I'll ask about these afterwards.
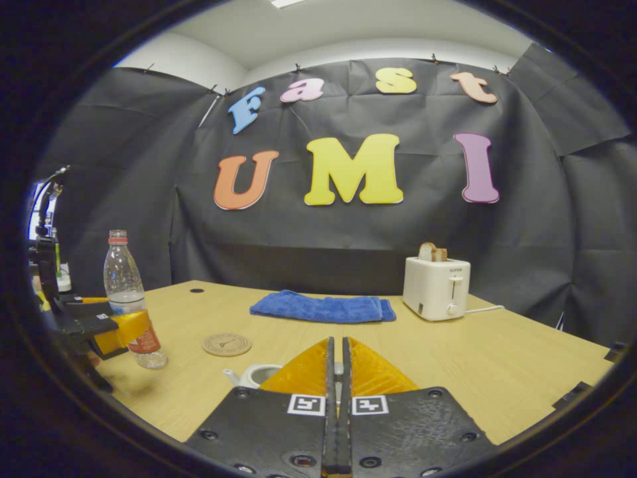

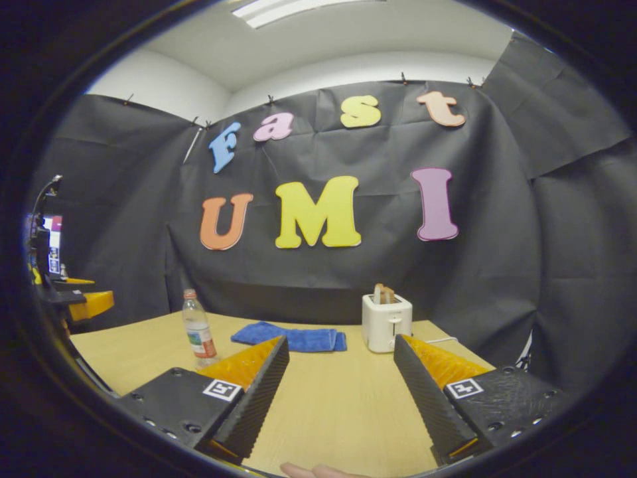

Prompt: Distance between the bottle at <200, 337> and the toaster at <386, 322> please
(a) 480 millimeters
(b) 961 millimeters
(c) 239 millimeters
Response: (a) 480 millimeters

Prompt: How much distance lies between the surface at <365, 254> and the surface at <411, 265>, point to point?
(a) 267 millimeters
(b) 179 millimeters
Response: (b) 179 millimeters

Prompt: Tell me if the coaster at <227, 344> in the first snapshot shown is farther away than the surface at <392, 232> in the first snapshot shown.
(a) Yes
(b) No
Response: (b) No

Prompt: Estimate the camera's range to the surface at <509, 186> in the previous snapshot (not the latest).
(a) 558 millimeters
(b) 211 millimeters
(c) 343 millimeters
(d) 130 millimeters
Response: (a) 558 millimeters

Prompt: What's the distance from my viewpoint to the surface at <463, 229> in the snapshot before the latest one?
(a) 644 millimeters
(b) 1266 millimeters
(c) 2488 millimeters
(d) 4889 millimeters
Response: (a) 644 millimeters

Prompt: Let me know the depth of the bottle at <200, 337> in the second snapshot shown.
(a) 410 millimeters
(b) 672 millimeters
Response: (a) 410 millimeters

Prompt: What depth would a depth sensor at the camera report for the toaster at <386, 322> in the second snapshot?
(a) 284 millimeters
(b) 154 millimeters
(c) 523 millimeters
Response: (c) 523 millimeters

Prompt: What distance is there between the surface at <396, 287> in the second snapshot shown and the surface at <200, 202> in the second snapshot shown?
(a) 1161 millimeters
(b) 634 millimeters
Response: (a) 1161 millimeters

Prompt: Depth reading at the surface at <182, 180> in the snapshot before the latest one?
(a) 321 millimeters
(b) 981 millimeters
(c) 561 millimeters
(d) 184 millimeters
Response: (b) 981 millimeters

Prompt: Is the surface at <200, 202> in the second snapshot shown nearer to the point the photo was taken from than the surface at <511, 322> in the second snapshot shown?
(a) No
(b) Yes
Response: (a) No

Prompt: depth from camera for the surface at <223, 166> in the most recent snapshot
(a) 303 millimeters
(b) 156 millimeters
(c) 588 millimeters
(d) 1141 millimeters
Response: (d) 1141 millimeters

